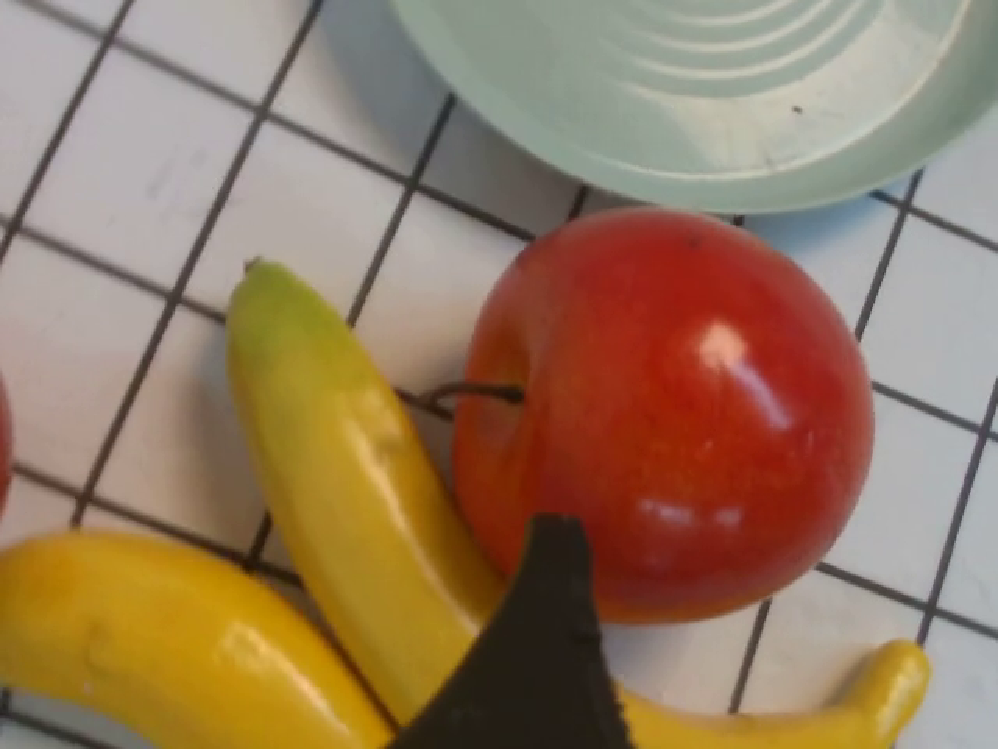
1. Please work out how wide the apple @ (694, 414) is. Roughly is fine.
I'd say 0.08 meters.
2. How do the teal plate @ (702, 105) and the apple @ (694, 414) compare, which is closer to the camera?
Should be the apple.
